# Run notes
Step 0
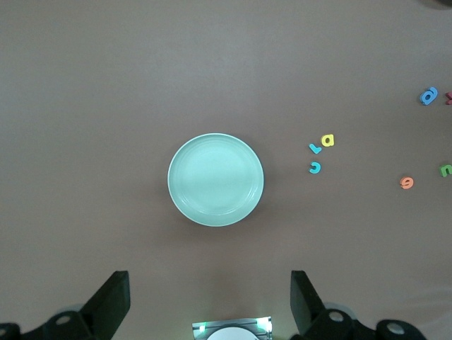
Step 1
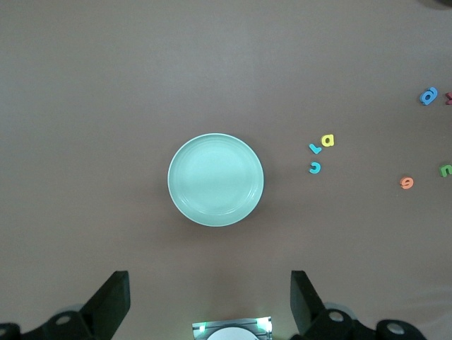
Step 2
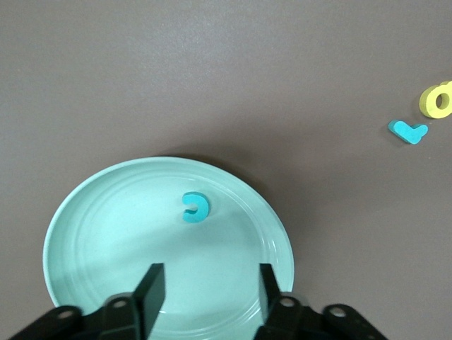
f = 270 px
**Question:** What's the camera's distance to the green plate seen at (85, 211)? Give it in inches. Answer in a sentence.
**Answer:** The depth is 8.6 in.

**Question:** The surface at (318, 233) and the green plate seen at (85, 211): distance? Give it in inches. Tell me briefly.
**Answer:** Roughly 7.7 in in a straight line.

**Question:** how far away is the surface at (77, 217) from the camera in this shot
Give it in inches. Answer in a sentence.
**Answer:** It's roughly 8.5 in from the lens.

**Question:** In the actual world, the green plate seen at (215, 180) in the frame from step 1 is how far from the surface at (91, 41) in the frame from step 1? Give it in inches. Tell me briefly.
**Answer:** Around 14.3 in.

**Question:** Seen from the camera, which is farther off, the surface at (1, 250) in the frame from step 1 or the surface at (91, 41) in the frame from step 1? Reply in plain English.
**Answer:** Looks like the surface at (1, 250) in the frame from step 1.

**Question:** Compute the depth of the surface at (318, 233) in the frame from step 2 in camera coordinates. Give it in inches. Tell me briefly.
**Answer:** About 9.4 in.

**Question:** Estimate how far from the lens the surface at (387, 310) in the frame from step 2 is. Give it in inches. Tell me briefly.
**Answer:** Around 10.4 in.

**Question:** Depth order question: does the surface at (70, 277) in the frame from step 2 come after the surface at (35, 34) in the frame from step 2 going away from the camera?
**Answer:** Yes

